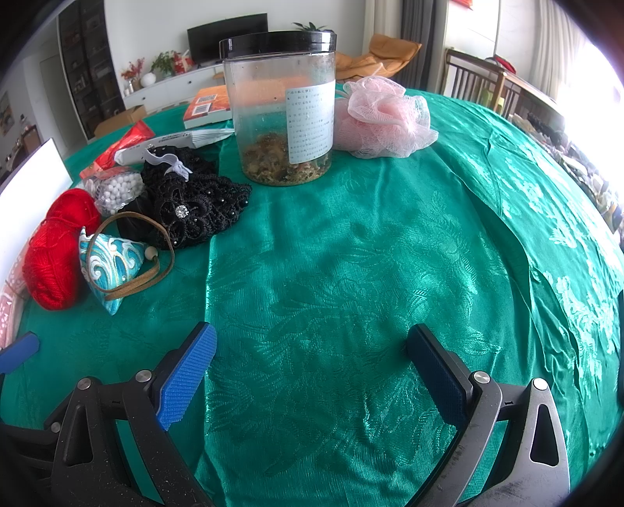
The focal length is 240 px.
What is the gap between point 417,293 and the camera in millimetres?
125

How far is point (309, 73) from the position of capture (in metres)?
0.115

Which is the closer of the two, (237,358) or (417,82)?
(237,358)

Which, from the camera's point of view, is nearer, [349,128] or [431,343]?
[431,343]

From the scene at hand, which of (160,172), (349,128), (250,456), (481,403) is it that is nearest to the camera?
(481,403)

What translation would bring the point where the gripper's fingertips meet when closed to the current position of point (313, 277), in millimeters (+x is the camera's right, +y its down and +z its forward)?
(1, -26, 5)

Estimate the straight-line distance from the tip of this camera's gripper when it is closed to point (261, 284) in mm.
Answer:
36

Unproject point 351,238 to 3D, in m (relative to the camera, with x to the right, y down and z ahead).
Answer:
(0.027, -0.013, 0.150)

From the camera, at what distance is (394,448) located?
7.8cm

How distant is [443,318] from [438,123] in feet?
1.070

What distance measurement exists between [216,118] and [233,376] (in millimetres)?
320

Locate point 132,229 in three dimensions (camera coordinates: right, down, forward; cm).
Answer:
(-11.9, -2.0, 13.0)

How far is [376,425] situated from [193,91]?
9.880 feet

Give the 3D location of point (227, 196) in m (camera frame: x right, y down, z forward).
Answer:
(-0.058, -0.044, 0.160)

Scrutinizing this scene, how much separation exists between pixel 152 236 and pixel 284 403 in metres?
0.128

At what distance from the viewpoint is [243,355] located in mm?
108

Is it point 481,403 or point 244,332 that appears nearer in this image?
point 481,403

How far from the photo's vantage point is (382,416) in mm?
88

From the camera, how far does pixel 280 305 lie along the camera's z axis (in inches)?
4.90

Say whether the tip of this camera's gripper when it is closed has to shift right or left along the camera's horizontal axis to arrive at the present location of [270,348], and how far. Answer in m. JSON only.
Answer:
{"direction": "left", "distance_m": 0.020}

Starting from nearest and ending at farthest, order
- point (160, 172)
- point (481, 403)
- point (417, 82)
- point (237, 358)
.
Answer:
point (481, 403) < point (237, 358) < point (160, 172) < point (417, 82)

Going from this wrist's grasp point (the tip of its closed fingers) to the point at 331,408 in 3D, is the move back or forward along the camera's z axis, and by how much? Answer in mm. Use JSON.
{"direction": "back", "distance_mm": 37}

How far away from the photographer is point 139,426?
4.1cm

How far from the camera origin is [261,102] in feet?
0.427

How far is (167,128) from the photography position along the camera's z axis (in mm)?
302

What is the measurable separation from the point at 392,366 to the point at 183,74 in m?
3.011

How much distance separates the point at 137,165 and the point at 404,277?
10.43 inches
